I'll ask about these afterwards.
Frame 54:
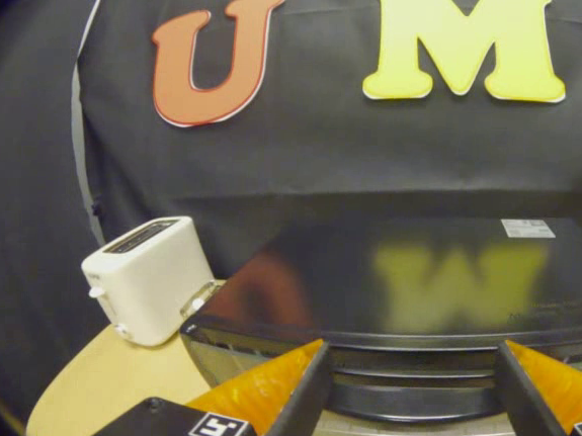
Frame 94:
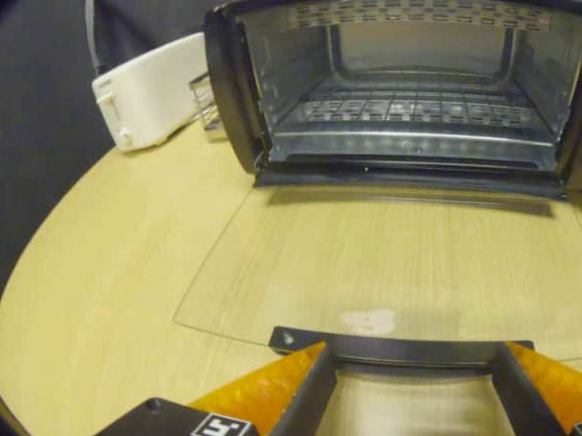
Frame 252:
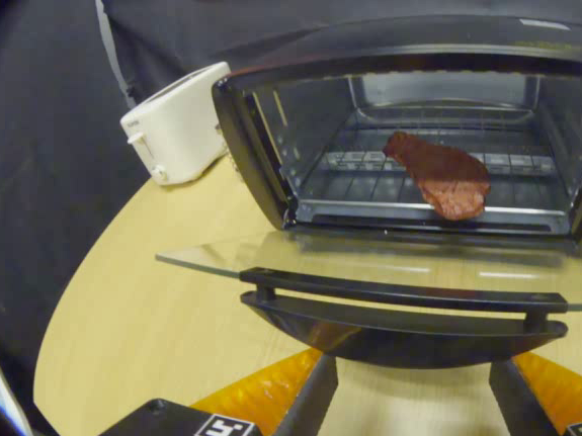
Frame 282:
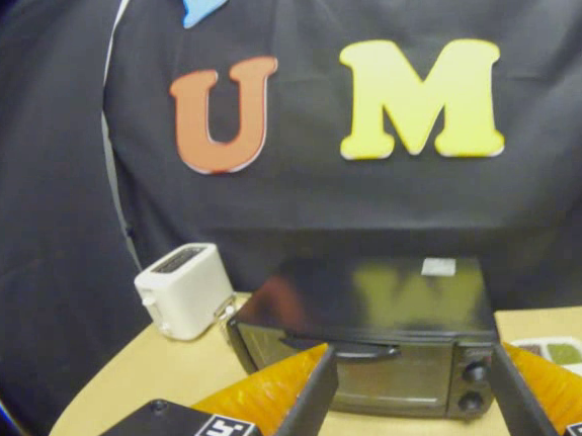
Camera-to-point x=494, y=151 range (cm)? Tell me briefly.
The distance from the camera to point x=494, y=151 is 56.4 cm.
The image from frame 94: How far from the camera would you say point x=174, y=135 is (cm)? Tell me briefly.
The z-distance from the camera to point x=174, y=135 is 51.5 cm.
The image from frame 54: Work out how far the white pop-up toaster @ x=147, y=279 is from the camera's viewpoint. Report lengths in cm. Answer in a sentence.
From where the picture was taken, the white pop-up toaster @ x=147, y=279 is about 44.3 cm away.
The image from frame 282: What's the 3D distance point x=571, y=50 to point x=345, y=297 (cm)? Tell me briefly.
The straight-line distance between point x=571, y=50 and point x=345, y=297 is 75.0 cm.
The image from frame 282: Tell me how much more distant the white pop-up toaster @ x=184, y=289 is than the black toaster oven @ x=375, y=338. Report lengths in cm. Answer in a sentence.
Depth-wise, the white pop-up toaster @ x=184, y=289 exceeds the black toaster oven @ x=375, y=338 by 32.1 cm.
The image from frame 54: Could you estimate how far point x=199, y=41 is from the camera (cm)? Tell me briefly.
The image puts point x=199, y=41 at a depth of 57.1 cm.
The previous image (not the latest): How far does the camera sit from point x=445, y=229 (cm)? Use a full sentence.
The distance from the camera to point x=445, y=229 comes out to 25.0 cm.
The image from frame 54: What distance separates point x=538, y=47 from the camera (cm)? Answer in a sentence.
From the look of it, point x=538, y=47 is 35.9 cm from the camera.
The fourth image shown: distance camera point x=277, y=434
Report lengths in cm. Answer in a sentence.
The estimated depth of point x=277, y=434 from the camera is 7.8 cm.
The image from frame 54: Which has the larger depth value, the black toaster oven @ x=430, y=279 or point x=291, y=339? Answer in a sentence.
When the black toaster oven @ x=430, y=279 and point x=291, y=339 are compared by camera distance, the farther is the black toaster oven @ x=430, y=279.
